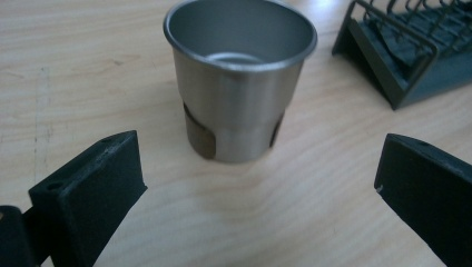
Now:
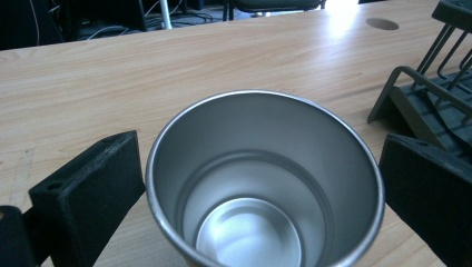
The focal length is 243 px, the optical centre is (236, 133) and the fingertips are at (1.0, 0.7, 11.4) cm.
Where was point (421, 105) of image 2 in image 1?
[371, 33]
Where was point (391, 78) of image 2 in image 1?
[349, 11]
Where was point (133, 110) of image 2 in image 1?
[132, 42]
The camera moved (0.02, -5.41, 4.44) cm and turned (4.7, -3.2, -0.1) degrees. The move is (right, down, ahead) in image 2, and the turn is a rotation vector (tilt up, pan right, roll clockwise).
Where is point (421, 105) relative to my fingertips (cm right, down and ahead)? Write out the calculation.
In image 1: (371, 33)
Lens distortion: small
With the camera's turn undone = (371, 33) rotated by (-4.7, 3.2, 0.1) degrees = (385, 53)
Shift in y = 53 - 105 = -52 px
Pixels from centre = 53 - 133 = -80 px
Depth = (focal length * move down - pixels from centre * move ahead) / shift = (243 * (-5.41) - (-80) * 4.44) / (-52) = (-1314.63 - (-355.2)) / (-52) = -959.43 / (-52) = 18.5 cm
Right of the camera ≈ 14.3 cm
Down from the camera ≈ -2.2 cm
From the fingertips = (right, down, depth) - fingertips = (14.3, -2.2, 18.5) - (1.0, 0.7, 11.4) = (13.3, -2.9, 7.1) cm
Between the fingers? no
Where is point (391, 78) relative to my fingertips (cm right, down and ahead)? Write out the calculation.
In image 1: (349, 11)
Lens distortion: small
With the camera's turn undone = (349, 11) rotated by (-4.7, 3.2, 0.1) degrees = (362, 32)
Shift in y = 32 - 78 = -46 px
Pixels from centre = 32 - 133 = -101 px
Depth = (focal length * move down - pixels from centre * move ahead) / shift = (243 * (-5.41) - (-101) * 4.44) / (-46) = (-1314.63 - (-448.44)) / (-46) = -866.19 / (-46) = 18.8 cm
Right of the camera ≈ 12.2 cm
Down from the camera ≈ -4.3 cm
From the fingertips = (right, down, depth) - fingertips = (12.2, -4.3, 18.8) - (1.0, 0.7, 11.4) = (11.2, -5.0, 7.4) cm
Between the fingers? no
